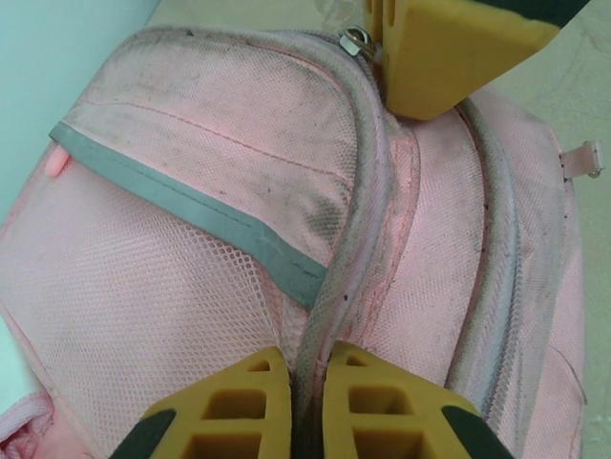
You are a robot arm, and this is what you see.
> What is the distance between the camera and the point at column 192, row 76?
Roughly 0.129 metres.
> From the camera, how far is the point at column 142, row 130?
Roughly 0.131 metres.
> depth check: the point at column 50, row 211 vs the point at column 260, row 237, which is farther
The point at column 50, row 211.
> please estimate depth for the point at column 198, row 366
Roughly 0.105 metres.
> Give me the range from the camera to the point at column 500, row 89.
Roughly 0.252 metres.
> Estimate the camera's range to the point at column 264, row 40.
Roughly 0.118 metres.
